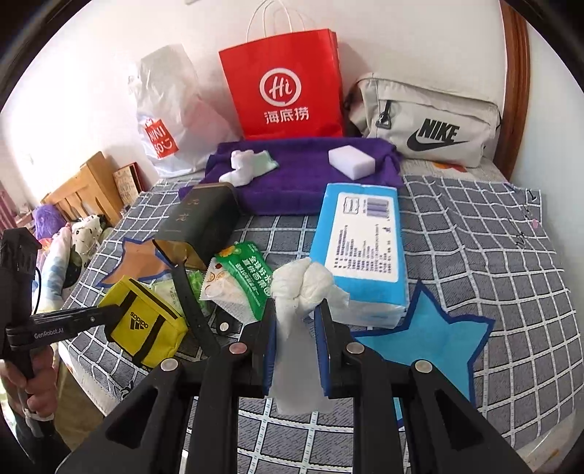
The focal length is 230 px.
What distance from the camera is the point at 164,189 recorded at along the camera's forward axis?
471 mm

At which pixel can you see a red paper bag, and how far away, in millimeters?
[285, 84], 360 millimeters

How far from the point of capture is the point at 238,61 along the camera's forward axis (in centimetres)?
32.8

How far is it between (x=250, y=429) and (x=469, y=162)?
59.4cm

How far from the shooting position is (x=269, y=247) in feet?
0.983

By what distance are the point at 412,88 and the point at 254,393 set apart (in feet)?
1.647

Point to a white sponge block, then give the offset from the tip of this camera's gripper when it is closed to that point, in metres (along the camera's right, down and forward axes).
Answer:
(351, 161), offset (0.092, -0.183, 0.223)

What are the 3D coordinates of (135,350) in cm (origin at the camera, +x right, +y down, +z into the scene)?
(-16.8, 10.7, 17.3)

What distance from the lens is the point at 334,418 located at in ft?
0.500

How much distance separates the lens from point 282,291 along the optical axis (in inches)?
4.46

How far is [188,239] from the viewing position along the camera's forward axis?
0.243 meters

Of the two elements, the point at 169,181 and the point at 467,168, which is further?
the point at 169,181

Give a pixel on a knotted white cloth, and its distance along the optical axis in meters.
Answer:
[303,288], 0.114 meters

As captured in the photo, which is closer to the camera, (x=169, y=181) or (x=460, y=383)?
(x=460, y=383)

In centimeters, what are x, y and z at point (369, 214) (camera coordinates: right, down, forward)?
(7.7, -3.5, 22.5)

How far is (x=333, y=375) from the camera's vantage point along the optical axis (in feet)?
0.219

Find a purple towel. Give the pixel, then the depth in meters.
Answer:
[303, 182], 0.378 meters

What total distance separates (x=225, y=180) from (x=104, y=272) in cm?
30.0

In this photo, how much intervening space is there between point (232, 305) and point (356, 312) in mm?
124

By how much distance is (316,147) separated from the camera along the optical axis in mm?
436

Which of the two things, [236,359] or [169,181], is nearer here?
[236,359]

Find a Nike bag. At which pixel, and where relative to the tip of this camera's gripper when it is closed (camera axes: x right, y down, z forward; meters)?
[431, 124], offset (0.264, -0.281, 0.206)
